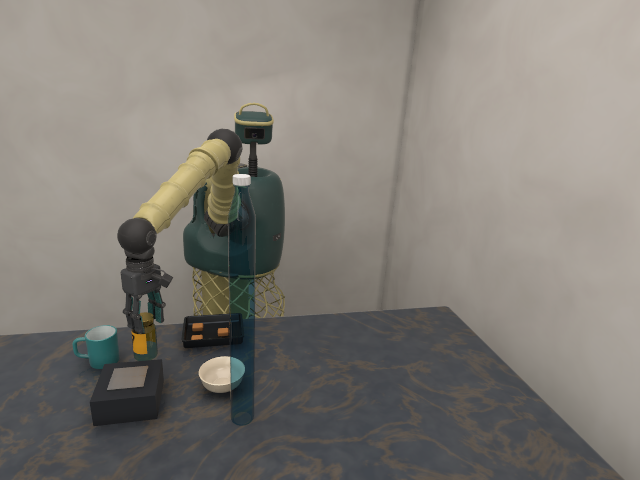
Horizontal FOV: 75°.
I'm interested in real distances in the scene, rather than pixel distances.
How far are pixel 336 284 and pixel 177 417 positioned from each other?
205.6 centimetres

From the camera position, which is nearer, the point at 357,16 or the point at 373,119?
the point at 357,16

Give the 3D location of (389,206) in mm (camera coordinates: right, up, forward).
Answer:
(479, 231, 2896)

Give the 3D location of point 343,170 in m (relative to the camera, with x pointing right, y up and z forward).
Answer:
(0.153, 0.452, 2.730)

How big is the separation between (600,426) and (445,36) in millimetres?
1885

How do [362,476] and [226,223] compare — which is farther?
[226,223]

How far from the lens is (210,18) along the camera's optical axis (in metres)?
2.261

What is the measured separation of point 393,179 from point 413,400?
6.291 ft

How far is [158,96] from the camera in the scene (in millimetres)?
2336

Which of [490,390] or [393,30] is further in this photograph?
[393,30]

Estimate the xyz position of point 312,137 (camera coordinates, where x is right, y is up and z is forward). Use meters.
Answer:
(-0.047, 0.637, 2.609)

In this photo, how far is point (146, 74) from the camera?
2.285m

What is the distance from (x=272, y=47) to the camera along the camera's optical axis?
237.9 centimetres

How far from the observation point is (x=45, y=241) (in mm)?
2469

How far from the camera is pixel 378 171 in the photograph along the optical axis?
2.787 meters

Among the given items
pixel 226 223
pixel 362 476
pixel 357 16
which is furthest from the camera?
pixel 357 16

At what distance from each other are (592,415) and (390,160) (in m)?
1.834

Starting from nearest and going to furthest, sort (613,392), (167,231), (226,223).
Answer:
(613,392), (226,223), (167,231)

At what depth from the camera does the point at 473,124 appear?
197.7 centimetres

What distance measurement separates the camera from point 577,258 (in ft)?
4.657

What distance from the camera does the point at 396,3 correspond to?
2.446 m

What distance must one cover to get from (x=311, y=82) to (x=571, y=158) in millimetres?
1543

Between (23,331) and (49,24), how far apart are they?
180.2cm
